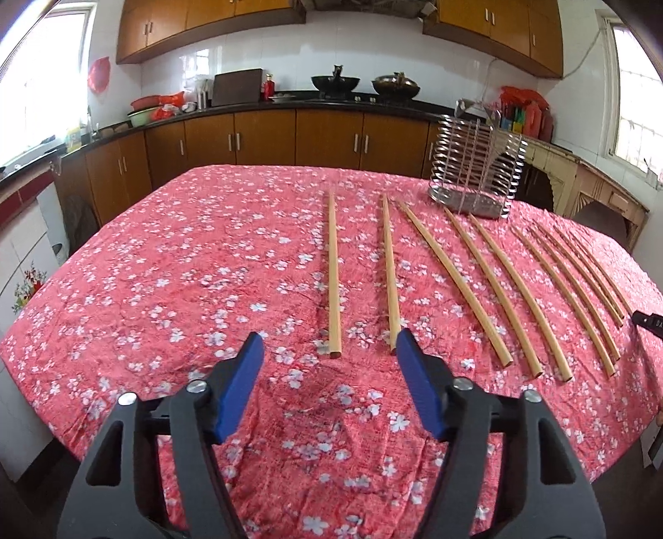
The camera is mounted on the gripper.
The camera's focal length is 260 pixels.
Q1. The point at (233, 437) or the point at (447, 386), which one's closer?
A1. the point at (447, 386)

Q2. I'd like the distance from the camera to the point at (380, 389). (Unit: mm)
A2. 122 mm

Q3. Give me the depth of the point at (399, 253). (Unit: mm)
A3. 232 mm

